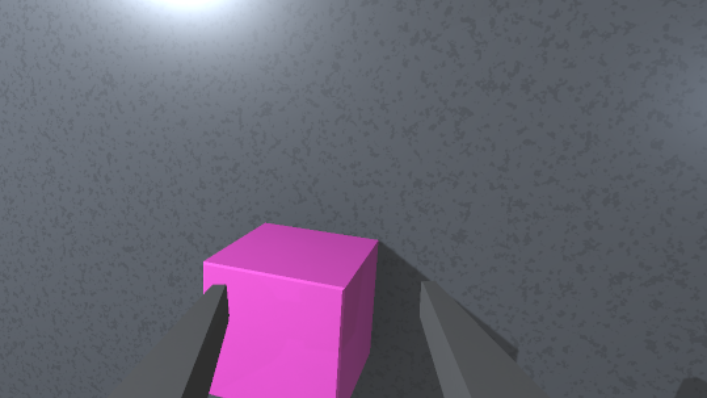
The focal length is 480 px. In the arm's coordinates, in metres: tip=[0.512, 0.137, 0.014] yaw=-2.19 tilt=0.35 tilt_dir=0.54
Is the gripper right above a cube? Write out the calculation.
Cube: pixel (294, 318)
Where the gripper would land: (382, 222)
Offset right in the picture ≈ -0.021 m
Offset up in the picture ≈ -0.024 m
Picture right, in the arm's axes = (cos(yaw), sin(yaw)) = (cos(-2.19), sin(-2.19)) = (-0.580, -0.814)
Picture up, in the arm's axes = (-sin(yaw), cos(yaw)) = (0.814, -0.580)
Move = offset right × picture right + offset up × picture up = -0.021 × (-0.580, -0.814) + (-0.024) × (0.814, -0.580) = (-0.007, 0.031) m
Target = tip + move = (0.512, 0.137) + (-0.007, 0.031) = (0.505, 0.168) m
Length of the move = √((-0.007)² + 0.031²) = 0.032 m
Lined up (within 0.02 m)? 0.032 ≥ 0.02, so no
